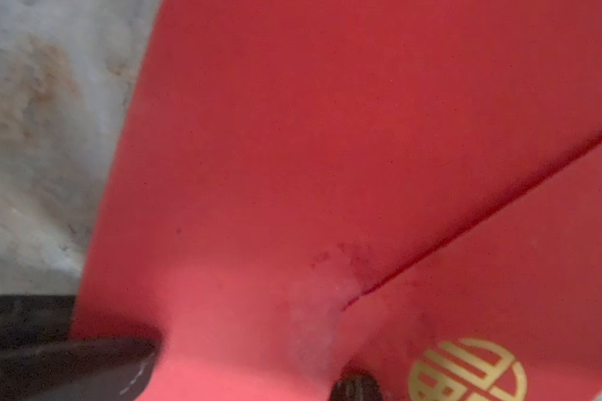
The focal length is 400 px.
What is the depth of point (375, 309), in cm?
8.6
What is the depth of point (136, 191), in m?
0.085
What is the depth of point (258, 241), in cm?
8.5
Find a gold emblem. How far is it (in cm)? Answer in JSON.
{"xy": [468, 385], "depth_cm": 9.0}
